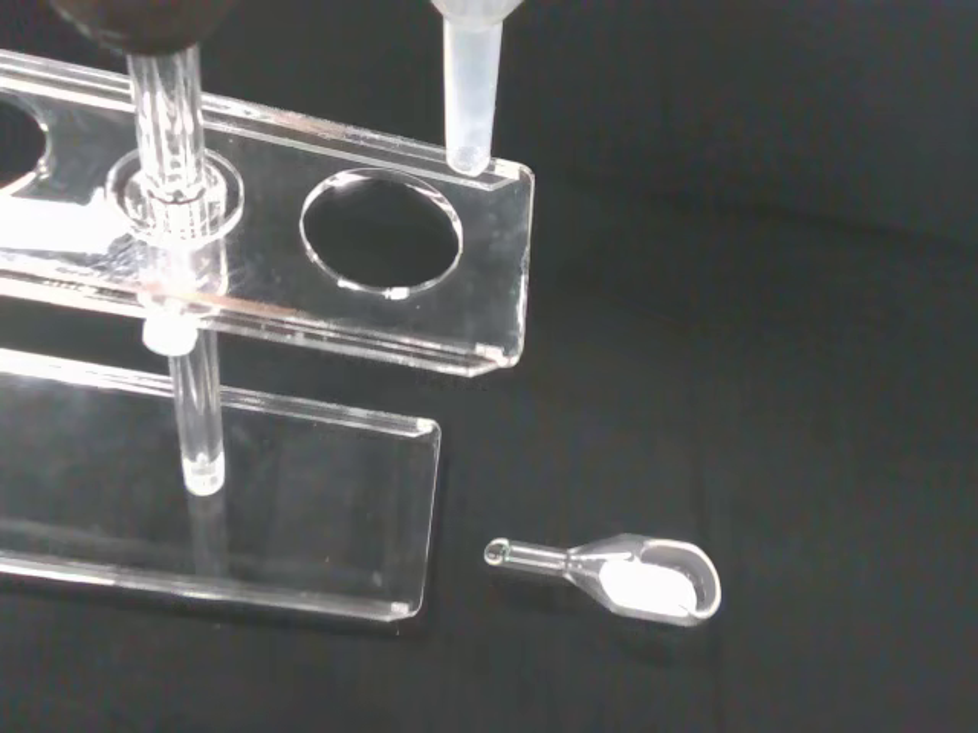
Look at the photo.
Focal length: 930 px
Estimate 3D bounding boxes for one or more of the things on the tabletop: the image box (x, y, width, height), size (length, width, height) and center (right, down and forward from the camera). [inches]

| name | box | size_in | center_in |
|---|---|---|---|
| glass weighing scoop | [484, 534, 237, 94] | [4.2, 1.3, 0.6] | [2.1, 3.6, 16.5] |

